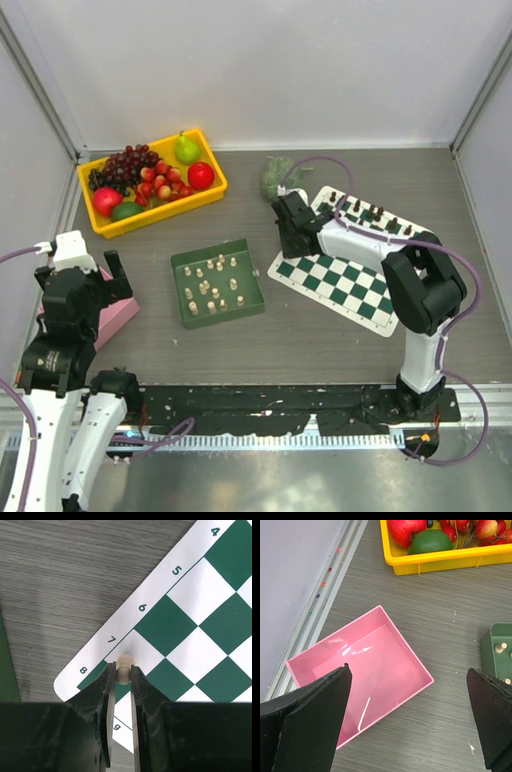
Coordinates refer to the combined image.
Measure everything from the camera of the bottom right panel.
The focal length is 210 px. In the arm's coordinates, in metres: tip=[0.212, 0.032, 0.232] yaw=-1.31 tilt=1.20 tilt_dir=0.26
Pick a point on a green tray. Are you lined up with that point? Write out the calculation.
Green tray: at (487, 648)
Where the gripper would land if lowered straight down: (411, 693)
Offset right in the picture ≈ 0.128 m
Offset up in the picture ≈ 0.076 m
Picture right, in the arm's axes = (cos(yaw), sin(yaw)) = (cos(-1.31), sin(-1.31)) = (0.258, -0.966)
Picture up, in the arm's axes = (-sin(yaw), cos(yaw)) = (0.966, 0.258)
Move = offset right · picture right + offset up · picture up = 0.128 · (0.258, -0.966) + 0.076 · (0.966, 0.258) = (0.106, -0.104) m
New position = tip + move = (0.212, 0.032) + (0.106, -0.104) = (0.318, -0.072) m
Distance to move = √(0.106² + (-0.104)²) = 0.148 m
Lined up (within 0.02 m)? 0.148 ≥ 0.02, so no
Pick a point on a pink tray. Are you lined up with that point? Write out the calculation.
Pink tray: at (359, 677)
Where the gripper would land if lowered straight down: (411, 693)
Offset right in the picture ≈ -0.093 m
Offset up in the picture ≈ 0.034 m
Picture right, in the arm's axes = (cos(yaw), sin(yaw)) = (cos(-1.31), sin(-1.31)) = (0.258, -0.966)
Picture up, in the arm's axes = (-sin(yaw), cos(yaw)) = (0.966, 0.258)
Move = offset right · picture right + offset up · picture up = -0.093 · (0.258, -0.966) + 0.034 · (0.966, 0.258) = (0.009, 0.099) m
New position = tip + move = (0.212, 0.032) + (0.009, 0.099) = (0.221, 0.131) m
Distance to move = √(0.009² + 0.099²) = 0.099 m
Lined up (within 0.02 m)? 0.099 ≥ 0.02, so no
